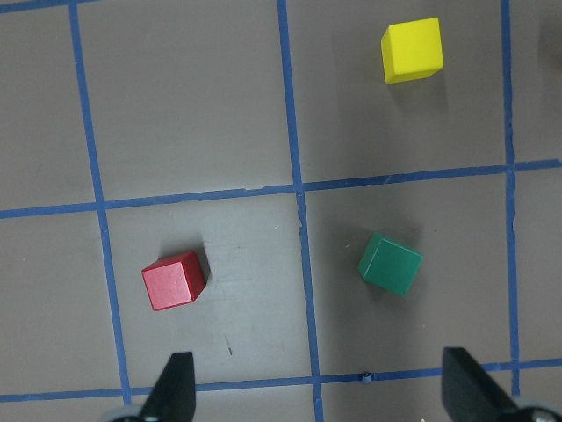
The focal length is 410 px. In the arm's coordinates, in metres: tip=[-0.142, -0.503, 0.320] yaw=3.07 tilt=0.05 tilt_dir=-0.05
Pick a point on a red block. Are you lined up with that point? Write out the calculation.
Red block: at (174, 281)
Where the gripper would land: (307, 231)
Offset right in the picture ≈ -0.147 m
Offset up in the picture ≈ -0.048 m
Picture right, in the arm's axes = (cos(yaw), sin(yaw)) = (cos(3.07), sin(3.07)) = (-0.997, 0.072)
Picture up, in the arm's axes = (-sin(yaw), cos(yaw)) = (-0.072, -0.997)
Move = offset right × picture right + offset up × picture up = -0.147 × (-0.997, 0.072) + (-0.048) × (-0.072, -0.997) = (0.150, 0.037) m
Target = tip + move = (-0.142, -0.503) + (0.150, 0.037) = (0.008, -0.466) m
Length of the move = √(0.150² + 0.037²) = 0.154 m
Lined up (within 0.02 m)? 0.154 ≥ 0.02, so no
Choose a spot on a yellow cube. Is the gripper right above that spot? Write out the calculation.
Yellow cube: at (410, 44)
Where the gripper would land: (307, 231)
Offset right in the picture ≈ 0.105 m
Offset up in the picture ≈ 0.198 m
Picture right, in the arm's axes = (cos(yaw), sin(yaw)) = (cos(3.07), sin(3.07)) = (-0.997, 0.072)
Picture up, in the arm's axes = (-sin(yaw), cos(yaw)) = (-0.072, -0.997)
Move = offset right × picture right + offset up × picture up = 0.105 × (-0.997, 0.072) + 0.198 × (-0.072, -0.997) = (-0.119, -0.190) m
Target = tip + move = (-0.142, -0.503) + (-0.119, -0.190) = (-0.261, -0.693) m
Length of the move = √((-0.119)² + (-0.190)²) = 0.224 m
Lined up (within 0.02 m)? 0.224 ≥ 0.02, so no
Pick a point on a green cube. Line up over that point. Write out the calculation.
Green cube: at (389, 265)
Where the gripper would land: (307, 231)
Offset right in the picture ≈ 0.087 m
Offset up in the picture ≈ -0.030 m
Picture right, in the arm's axes = (cos(yaw), sin(yaw)) = (cos(3.07), sin(3.07)) = (-0.997, 0.072)
Picture up, in the arm's axes = (-sin(yaw), cos(yaw)) = (-0.072, -0.997)
Move = offset right × picture right + offset up × picture up = 0.087 × (-0.997, 0.072) + (-0.030) × (-0.072, -0.997) = (-0.085, 0.036) m
Target = tip + move = (-0.142, -0.503) + (-0.085, 0.036) = (-0.227, -0.467) m
Length of the move = √((-0.085)² + 0.036²) = 0.092 m
Lined up before the move (within 0.02 m)? 0.092 ≥ 0.02, so no
